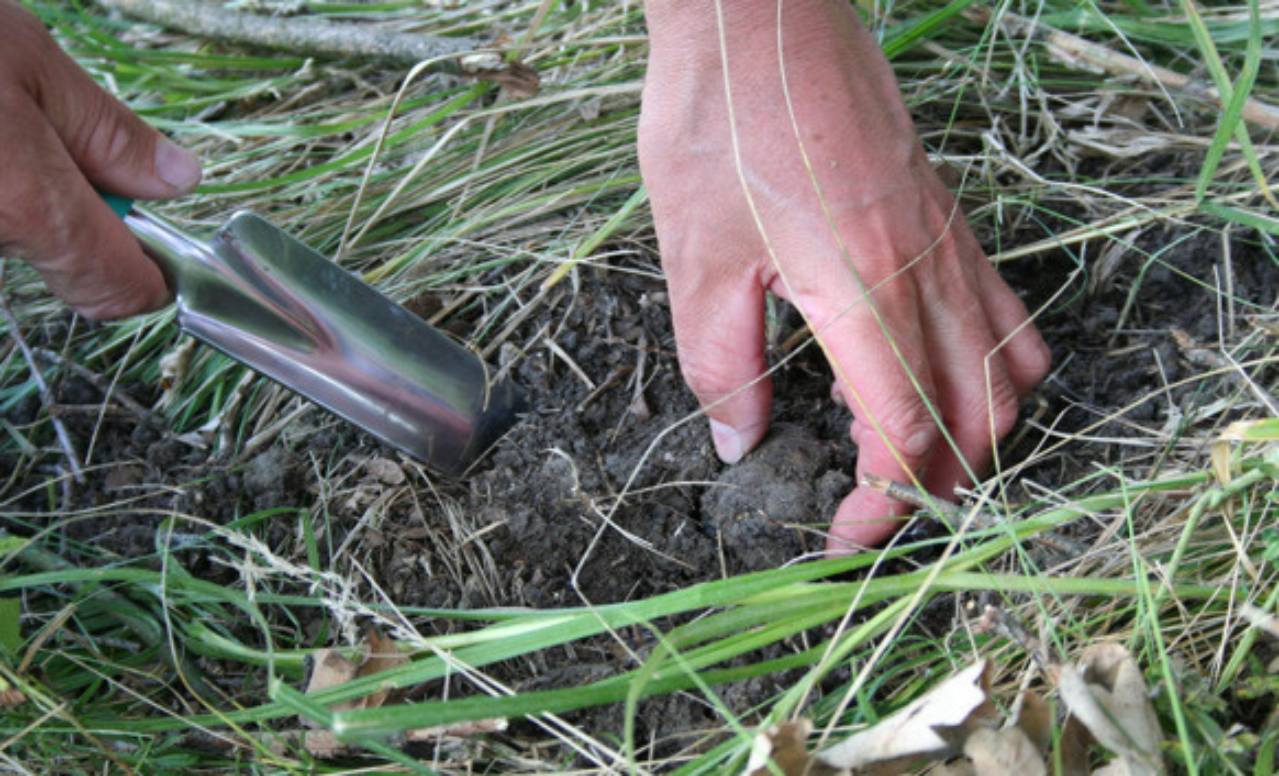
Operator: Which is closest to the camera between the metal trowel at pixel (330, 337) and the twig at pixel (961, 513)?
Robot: the twig
